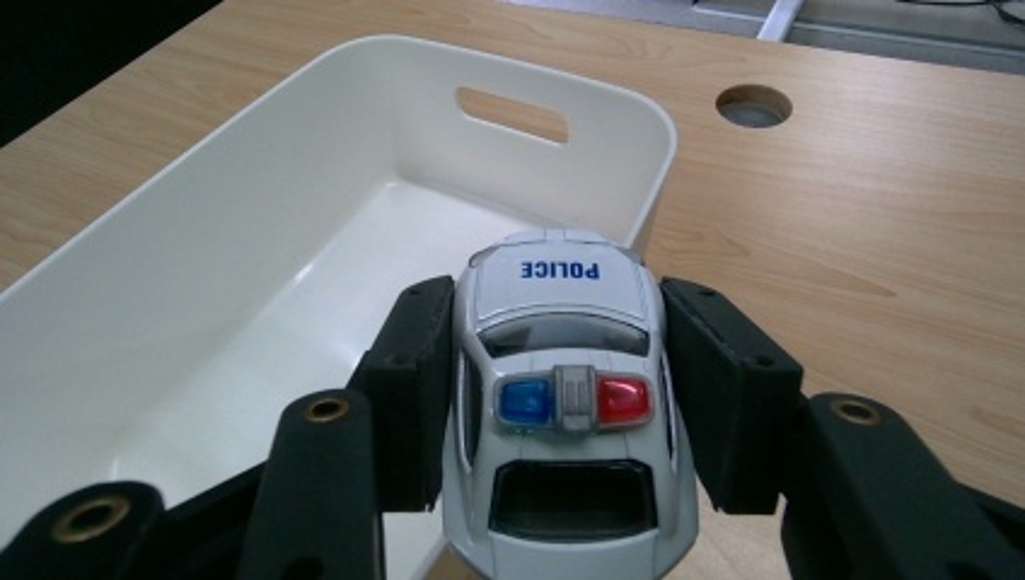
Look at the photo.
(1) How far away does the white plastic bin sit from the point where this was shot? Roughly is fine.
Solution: 26 centimetres
